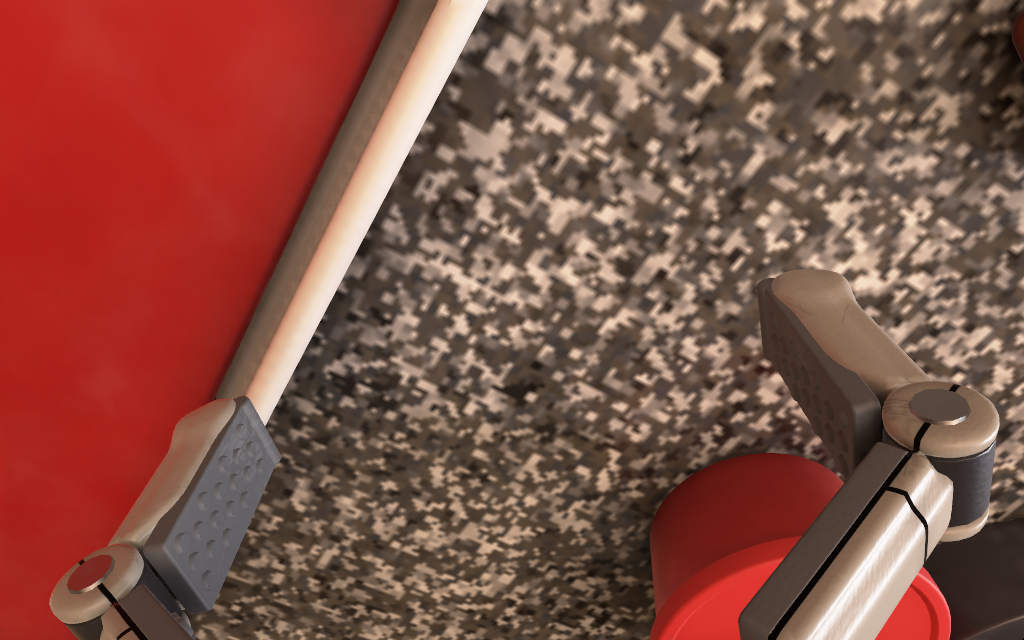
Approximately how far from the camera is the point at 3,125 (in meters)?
0.214

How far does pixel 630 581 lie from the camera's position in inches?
13.80

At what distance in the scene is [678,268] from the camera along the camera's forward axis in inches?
10.35

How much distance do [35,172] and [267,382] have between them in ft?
0.327

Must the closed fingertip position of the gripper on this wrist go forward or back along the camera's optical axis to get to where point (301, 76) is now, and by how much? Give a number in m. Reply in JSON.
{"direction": "forward", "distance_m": 0.078}

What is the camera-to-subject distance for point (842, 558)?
7.1cm

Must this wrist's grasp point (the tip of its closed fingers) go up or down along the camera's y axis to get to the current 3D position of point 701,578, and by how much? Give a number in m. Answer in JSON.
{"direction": "down", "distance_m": 0.086}

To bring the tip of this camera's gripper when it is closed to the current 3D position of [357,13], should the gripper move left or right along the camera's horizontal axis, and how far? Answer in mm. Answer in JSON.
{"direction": "left", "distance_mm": 42}

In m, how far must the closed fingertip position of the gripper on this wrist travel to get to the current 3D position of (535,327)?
0.147

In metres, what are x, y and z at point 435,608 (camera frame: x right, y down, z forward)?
(-0.039, 0.147, 0.359)

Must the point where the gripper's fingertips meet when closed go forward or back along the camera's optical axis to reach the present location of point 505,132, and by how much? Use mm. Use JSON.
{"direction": "forward", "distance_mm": 107}

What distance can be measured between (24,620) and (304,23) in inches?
12.20

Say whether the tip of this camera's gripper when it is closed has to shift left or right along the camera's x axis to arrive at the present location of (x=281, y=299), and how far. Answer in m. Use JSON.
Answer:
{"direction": "left", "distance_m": 0.082}

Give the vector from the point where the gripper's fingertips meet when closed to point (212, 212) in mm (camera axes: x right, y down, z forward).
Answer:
(-95, -44, 99)

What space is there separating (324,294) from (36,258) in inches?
4.45

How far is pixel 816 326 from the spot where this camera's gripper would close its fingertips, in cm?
5.4

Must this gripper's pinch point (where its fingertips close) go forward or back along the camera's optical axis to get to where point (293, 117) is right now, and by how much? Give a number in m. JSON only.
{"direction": "forward", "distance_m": 0.084}

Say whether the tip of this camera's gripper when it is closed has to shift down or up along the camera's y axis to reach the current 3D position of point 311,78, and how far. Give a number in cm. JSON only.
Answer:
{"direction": "up", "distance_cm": 8.0}

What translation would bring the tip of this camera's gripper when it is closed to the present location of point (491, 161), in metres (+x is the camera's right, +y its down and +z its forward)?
(-0.005, -0.063, 0.112)

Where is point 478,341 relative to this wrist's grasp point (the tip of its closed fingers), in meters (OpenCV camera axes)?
(-0.011, -0.001, 0.149)
